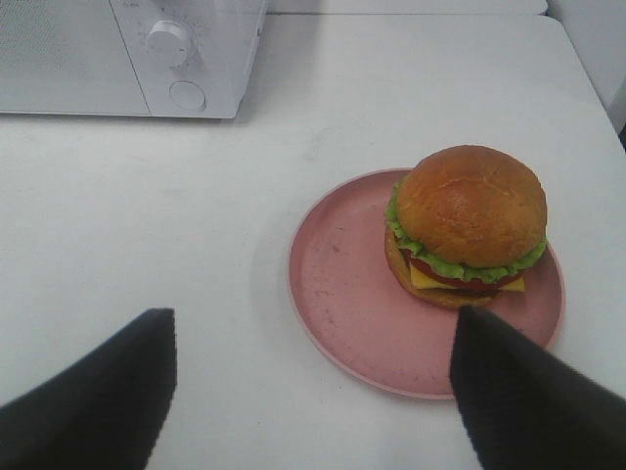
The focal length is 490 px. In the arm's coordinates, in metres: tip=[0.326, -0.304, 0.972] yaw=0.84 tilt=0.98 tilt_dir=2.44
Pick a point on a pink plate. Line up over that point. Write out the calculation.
Pink plate: at (342, 284)
Spot straight below the gripper: below the image
Gap right in the image ≈ 0.024 m
Gap up in the image ≈ 0.144 m
Image right, in the arm's axes = (cos(yaw), sin(yaw)) = (cos(0.84), sin(0.84)) = (0.667, 0.745)
Image up, in the arm's axes = (-sin(yaw), cos(yaw)) = (-0.745, 0.667)
Move = gap right · image right + gap up · image up = 0.024 · (0.667, 0.745) + 0.144 · (-0.745, 0.667) = (-0.091, 0.114) m
New position = tip + move = (0.326, -0.304) + (-0.091, 0.114) = (0.235, -0.190) m
Distance to move = √((-0.091)² + 0.114²) = 0.146 m
Already lined up (within 0.02 m)? 0.146 ≥ 0.02, so no
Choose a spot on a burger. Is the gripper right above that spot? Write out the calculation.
Burger: at (469, 220)
Spot straight below the gripper: below the image
Gap right in the image ≈ 0.105 m
Gap up in the image ≈ 0.144 m
Image right, in the arm's axes = (cos(yaw), sin(yaw)) = (cos(0.84), sin(0.84)) = (0.667, 0.745)
Image up, in the arm's axes = (-sin(yaw), cos(yaw)) = (-0.745, 0.667)
Move = gap right · image right + gap up · image up = 0.105 · (0.667, 0.745) + 0.144 · (-0.745, 0.667) = (-0.037, 0.174) m
New position = tip + move = (0.326, -0.304) + (-0.037, 0.174) = (0.289, -0.130) m
Distance to move = √((-0.037)² + 0.174²) = 0.178 m
Lined up (within 0.02 m)? 0.178 ≥ 0.02, so no
